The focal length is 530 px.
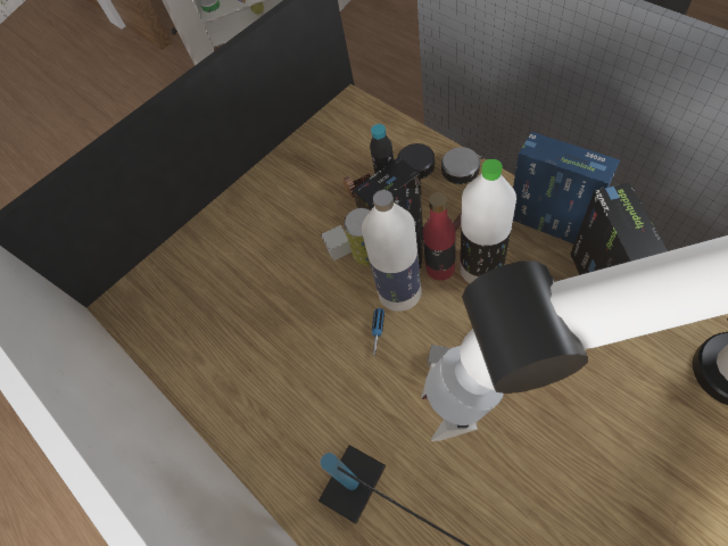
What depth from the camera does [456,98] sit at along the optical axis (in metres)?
1.608

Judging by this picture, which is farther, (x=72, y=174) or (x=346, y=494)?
(x=72, y=174)

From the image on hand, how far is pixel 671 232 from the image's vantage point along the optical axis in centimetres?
137.4

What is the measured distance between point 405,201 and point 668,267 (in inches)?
21.34

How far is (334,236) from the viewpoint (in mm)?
1106

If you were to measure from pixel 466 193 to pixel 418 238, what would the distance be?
0.517 ft

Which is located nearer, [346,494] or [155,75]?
[346,494]

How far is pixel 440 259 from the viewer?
1001 mm

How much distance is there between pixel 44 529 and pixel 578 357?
5.517 ft

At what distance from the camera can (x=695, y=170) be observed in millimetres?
1189

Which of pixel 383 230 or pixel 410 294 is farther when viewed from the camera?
pixel 410 294

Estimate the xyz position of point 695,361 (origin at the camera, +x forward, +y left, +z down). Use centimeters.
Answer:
(90.5, -57.4, 15.3)

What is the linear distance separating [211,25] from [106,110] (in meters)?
0.669

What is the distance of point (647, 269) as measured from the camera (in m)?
0.509

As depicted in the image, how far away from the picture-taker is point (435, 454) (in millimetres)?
910

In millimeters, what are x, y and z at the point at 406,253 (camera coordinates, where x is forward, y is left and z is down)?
(878, -71, -33)

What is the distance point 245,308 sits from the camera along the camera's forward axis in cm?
110.5

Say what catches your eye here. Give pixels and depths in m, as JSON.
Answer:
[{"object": "can", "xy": [419, 158], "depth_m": 1.191}, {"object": "bottle", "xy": [393, 253], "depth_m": 0.861}, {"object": "box", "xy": [557, 184], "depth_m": 0.955}]
